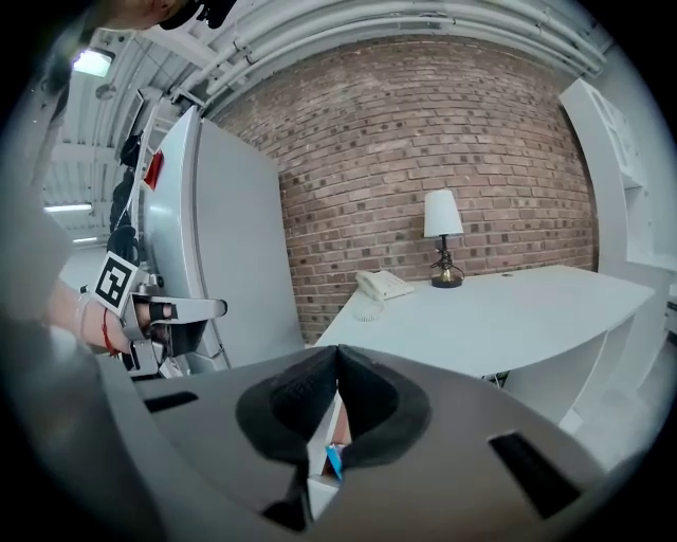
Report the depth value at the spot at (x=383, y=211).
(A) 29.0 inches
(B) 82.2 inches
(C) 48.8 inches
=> A
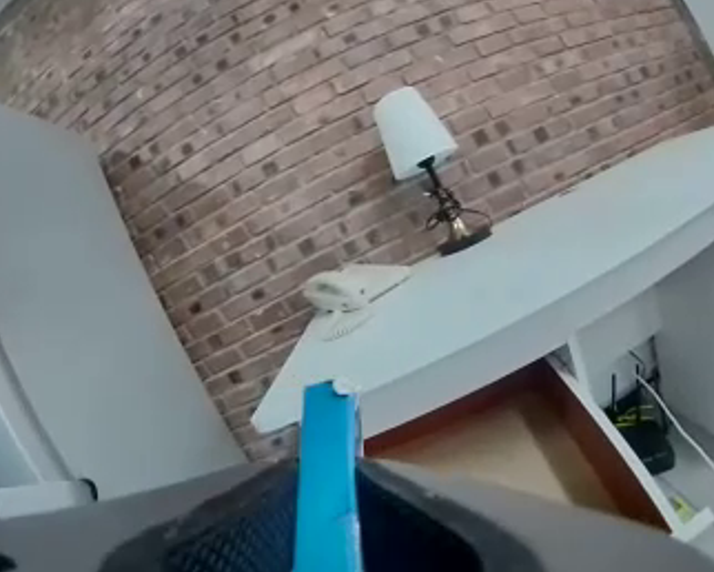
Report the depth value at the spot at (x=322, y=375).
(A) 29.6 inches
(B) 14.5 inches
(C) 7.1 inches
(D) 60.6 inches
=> B
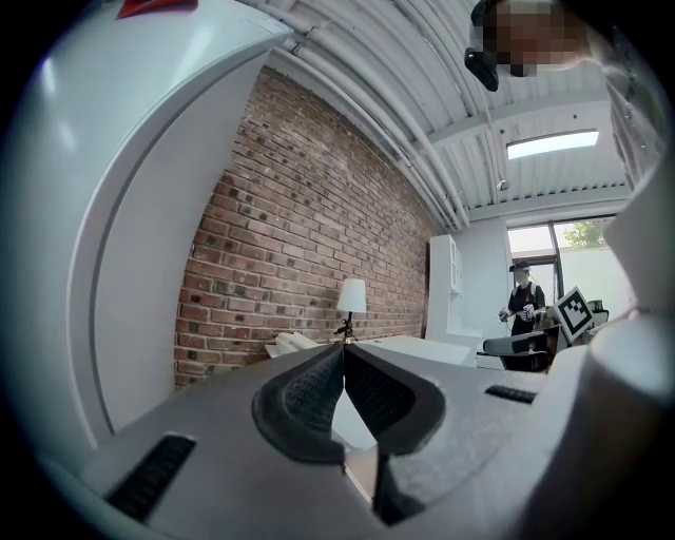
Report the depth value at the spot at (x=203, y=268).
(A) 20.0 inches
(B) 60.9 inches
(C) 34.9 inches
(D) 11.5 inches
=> A
